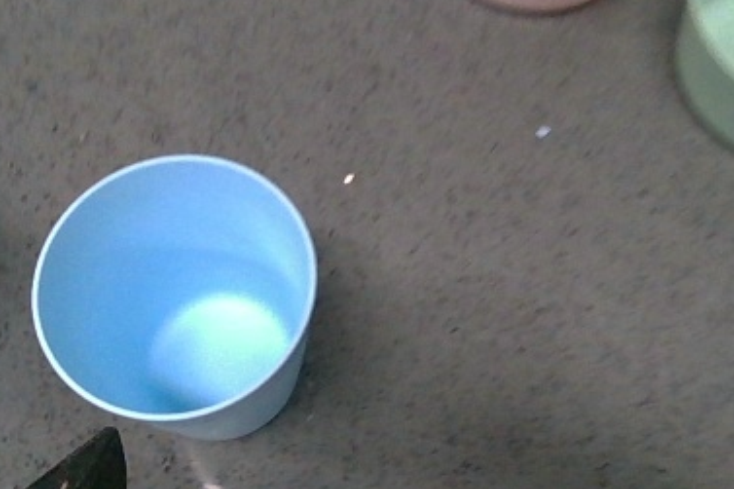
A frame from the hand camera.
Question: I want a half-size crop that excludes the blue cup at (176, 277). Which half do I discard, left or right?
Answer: left

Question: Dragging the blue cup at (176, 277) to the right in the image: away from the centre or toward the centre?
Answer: toward the centre

